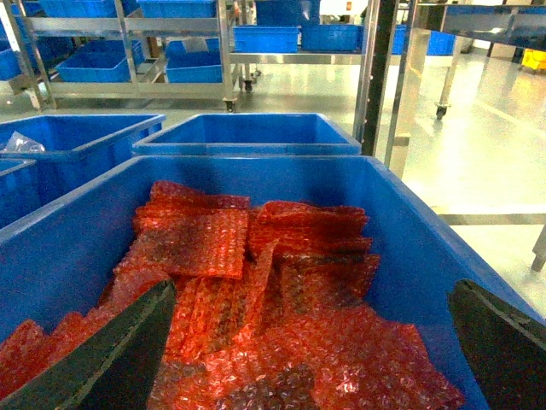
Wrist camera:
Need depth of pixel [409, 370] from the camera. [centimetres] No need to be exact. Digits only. 21
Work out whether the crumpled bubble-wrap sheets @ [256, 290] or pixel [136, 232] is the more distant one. pixel [136, 232]
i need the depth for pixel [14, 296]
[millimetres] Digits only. 252
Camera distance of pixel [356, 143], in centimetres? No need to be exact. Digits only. 54
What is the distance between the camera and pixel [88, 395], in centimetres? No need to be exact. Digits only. 6
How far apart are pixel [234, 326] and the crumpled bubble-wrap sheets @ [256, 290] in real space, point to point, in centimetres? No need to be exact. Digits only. 4
